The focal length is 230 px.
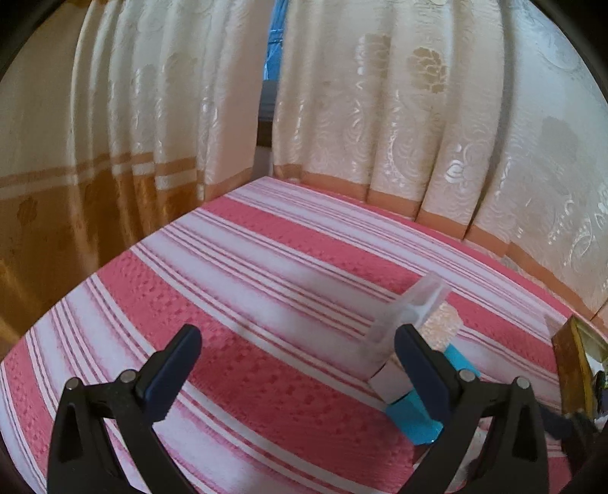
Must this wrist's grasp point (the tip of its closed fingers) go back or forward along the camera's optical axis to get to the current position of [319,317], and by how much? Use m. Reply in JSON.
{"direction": "forward", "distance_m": 0.056}

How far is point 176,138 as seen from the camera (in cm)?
41.4

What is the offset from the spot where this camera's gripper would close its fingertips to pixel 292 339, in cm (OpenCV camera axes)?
(-0.4, 2.5, 3.6)

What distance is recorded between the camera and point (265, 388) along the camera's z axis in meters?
0.134

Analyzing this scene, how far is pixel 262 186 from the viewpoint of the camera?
393 mm

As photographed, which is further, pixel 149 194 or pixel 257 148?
pixel 149 194

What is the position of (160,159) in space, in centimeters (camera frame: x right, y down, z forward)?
(-30.6, -22.4, 42.0)

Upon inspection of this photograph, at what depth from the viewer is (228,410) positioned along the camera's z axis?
0.385 feet

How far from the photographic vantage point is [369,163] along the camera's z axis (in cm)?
34.8

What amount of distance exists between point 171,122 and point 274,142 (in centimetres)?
24.2

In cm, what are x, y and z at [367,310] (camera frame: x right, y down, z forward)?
(6.3, 4.5, 19.8)

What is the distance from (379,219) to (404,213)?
6.1 cm

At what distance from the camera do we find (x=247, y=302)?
19.0 cm

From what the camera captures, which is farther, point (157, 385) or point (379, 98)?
point (379, 98)

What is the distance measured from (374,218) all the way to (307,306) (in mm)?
213

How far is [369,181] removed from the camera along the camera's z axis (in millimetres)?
368

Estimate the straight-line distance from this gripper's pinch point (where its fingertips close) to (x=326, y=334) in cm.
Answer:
5.4

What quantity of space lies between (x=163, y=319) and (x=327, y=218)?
24.6 centimetres

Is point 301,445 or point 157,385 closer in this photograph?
point 157,385

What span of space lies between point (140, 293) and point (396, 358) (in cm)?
21.1

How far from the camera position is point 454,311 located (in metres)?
0.146

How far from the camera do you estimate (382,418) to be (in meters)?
0.121

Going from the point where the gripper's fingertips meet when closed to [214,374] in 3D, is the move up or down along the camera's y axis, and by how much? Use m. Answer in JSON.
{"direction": "down", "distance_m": 0.042}

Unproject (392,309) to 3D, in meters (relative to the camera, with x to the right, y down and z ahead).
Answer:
(0.059, 0.031, 0.133)

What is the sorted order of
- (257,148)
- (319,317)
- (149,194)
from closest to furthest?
(319,317)
(257,148)
(149,194)

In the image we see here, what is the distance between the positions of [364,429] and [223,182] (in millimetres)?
364

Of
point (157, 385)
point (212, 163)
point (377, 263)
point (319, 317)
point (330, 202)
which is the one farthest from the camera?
point (330, 202)
